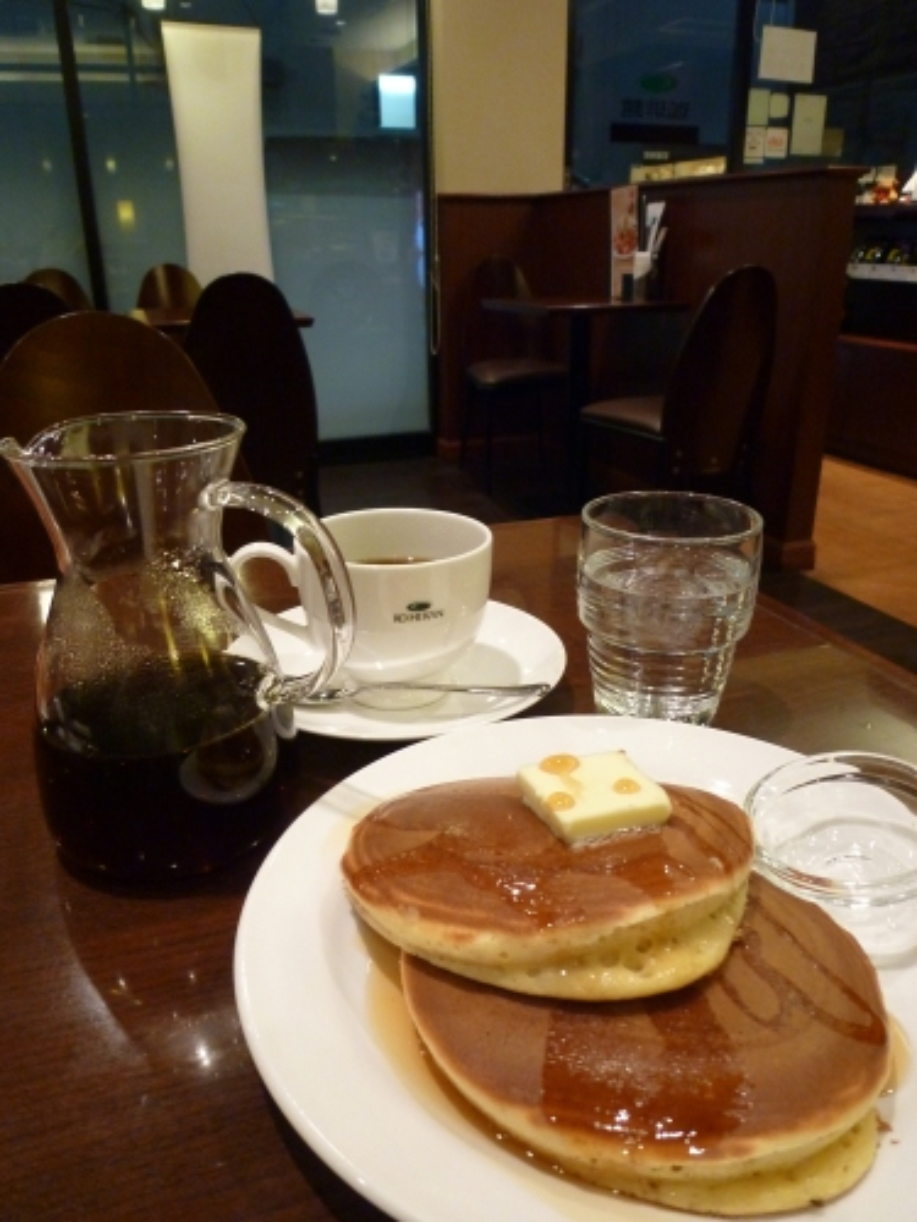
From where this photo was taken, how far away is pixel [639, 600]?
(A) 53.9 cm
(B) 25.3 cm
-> A
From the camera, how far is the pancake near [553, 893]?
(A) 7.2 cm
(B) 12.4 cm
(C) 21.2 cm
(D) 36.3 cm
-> D
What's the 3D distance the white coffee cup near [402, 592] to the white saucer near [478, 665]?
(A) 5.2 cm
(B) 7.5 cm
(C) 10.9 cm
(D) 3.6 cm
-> B
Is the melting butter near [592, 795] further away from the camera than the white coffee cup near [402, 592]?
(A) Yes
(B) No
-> B
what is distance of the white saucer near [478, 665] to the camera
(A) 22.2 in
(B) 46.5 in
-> A
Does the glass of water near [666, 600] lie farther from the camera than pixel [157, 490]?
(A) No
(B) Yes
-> B
